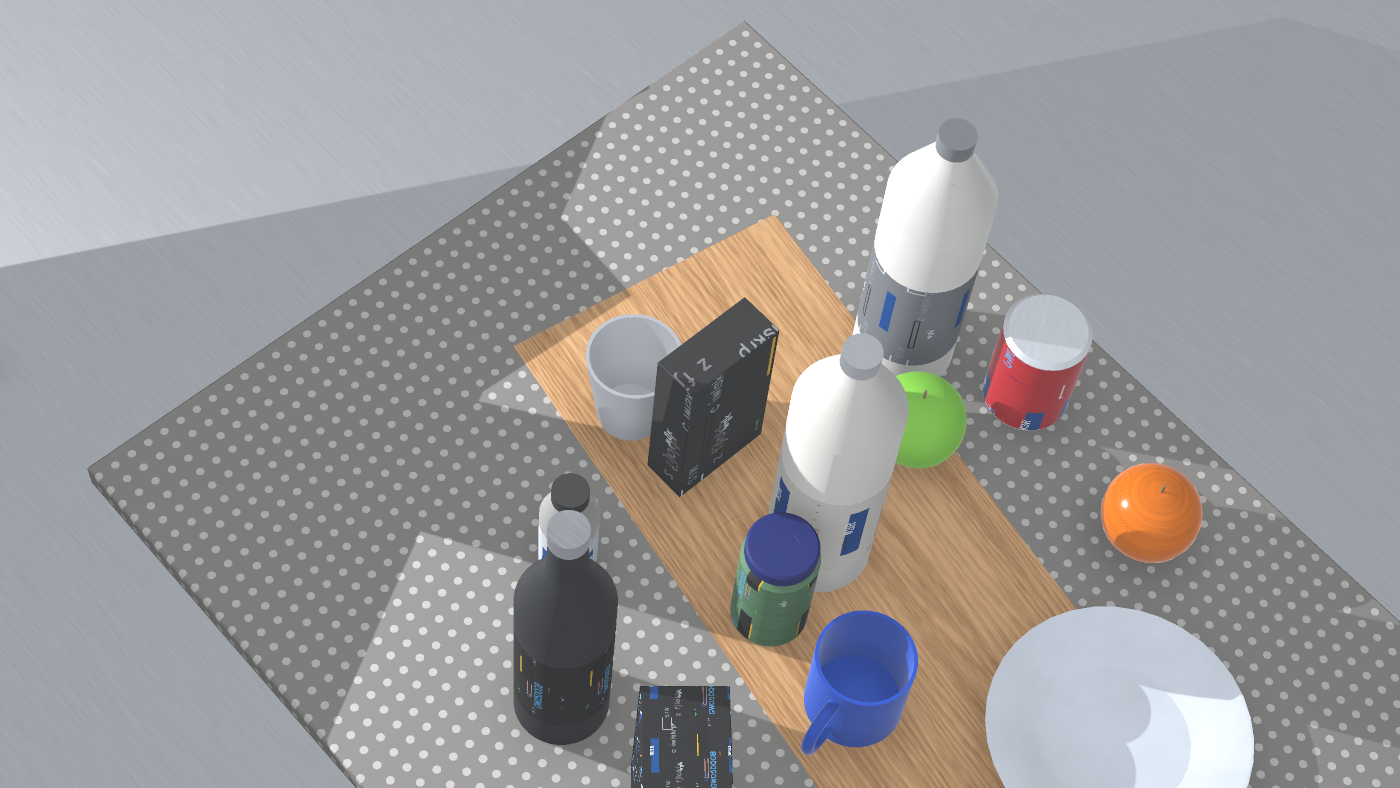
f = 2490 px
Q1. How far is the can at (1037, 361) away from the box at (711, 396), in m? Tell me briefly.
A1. 0.28 metres

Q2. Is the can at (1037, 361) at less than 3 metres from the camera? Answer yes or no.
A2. yes

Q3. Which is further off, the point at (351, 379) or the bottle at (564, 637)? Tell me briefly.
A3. The point at (351, 379), I'd say.

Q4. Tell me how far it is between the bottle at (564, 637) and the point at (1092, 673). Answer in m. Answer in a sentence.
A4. My estimate is 0.47 metres.

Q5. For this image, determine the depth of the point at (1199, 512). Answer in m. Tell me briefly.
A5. About 2.02 metres from the camera.

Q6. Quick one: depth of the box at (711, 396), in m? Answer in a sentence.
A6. The camera is 1.95 metres from the box at (711, 396).

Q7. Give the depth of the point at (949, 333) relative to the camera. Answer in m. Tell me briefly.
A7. 2.07 metres.

